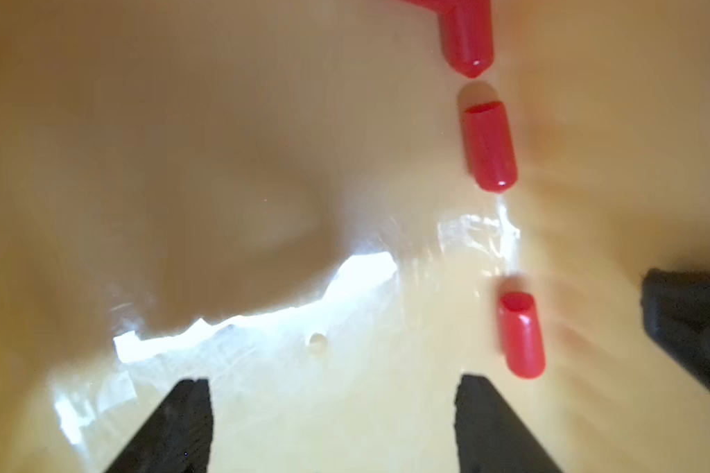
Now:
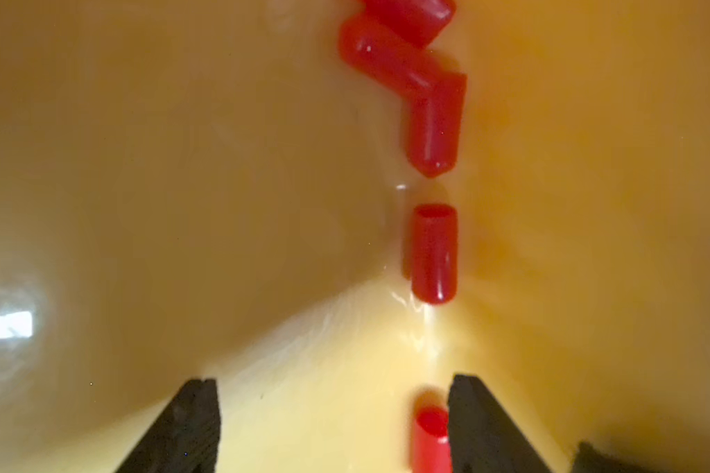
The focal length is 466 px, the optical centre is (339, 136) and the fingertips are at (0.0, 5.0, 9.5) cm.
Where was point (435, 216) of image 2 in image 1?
[482, 111]
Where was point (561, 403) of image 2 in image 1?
[628, 248]
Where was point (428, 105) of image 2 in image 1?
[459, 12]
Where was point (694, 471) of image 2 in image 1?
out of view
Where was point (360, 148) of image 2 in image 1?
[405, 70]
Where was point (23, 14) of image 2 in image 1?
[127, 15]
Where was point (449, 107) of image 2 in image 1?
[478, 9]
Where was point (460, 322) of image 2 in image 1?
[530, 204]
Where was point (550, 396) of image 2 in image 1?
[618, 244]
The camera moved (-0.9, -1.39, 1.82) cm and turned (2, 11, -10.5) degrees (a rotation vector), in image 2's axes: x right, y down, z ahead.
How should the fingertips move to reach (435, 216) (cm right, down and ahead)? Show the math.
Match in image 1: (482, 111)
Lens distortion: small, but non-square pixels can throw off triangulation
Depth ≈ 11.5 cm
Right of the camera = (x − centre x) × depth / focal length = (435 − 339) × 11.5 / 466 = 2.4 cm
Down from the camera = (y − centre y) × depth / focal length = (216 − 136) × 11.5 / 466 = 2.0 cm
Offset = (right, down, depth) − fingertips = (2.4, 2.0, 11.5) − (0.0, 5.0, 9.5) = (2.4, -3.0, 2.0) cm
Between the fingers? no
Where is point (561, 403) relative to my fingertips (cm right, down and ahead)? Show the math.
Match in image 1: (628, 248)
Lens distortion: small, but non-square pixels can throw off triangulation
Depth ≈ 9.9 cm
Right of the camera ≈ 4.7 cm
Down from the camera ≈ 5.3 cm
Offset = (right, down, depth) − fingertips = (4.7, 5.3, 9.9) − (0.0, 5.0, 9.5) = (4.7, 0.3, 0.4) cm
Between the fingers? maybe
